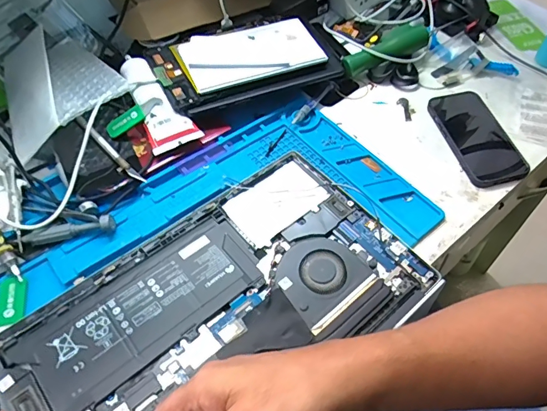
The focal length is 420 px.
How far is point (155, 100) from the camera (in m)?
0.488
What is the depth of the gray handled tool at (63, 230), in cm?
41.0
